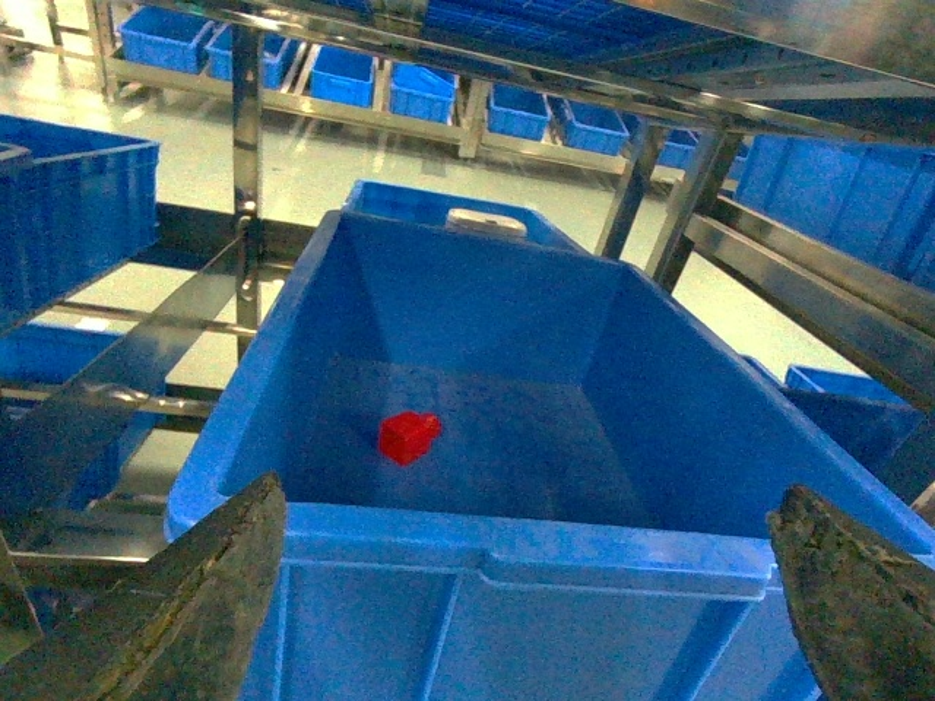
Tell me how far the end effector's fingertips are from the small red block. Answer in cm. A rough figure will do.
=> 43 centimeters
